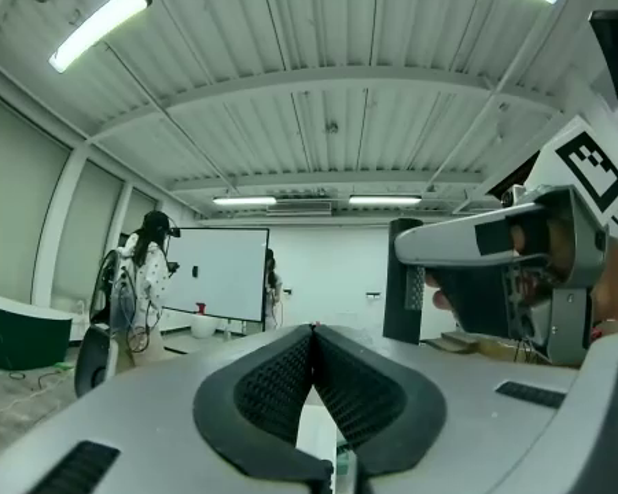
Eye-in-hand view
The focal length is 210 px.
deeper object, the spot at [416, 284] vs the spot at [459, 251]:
the spot at [416, 284]
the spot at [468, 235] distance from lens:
129 mm
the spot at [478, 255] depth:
123 mm
